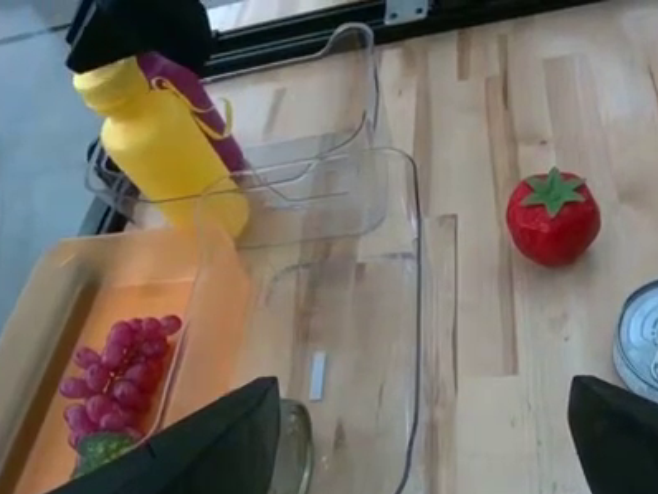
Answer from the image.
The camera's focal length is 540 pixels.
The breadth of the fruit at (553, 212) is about six centimetres.
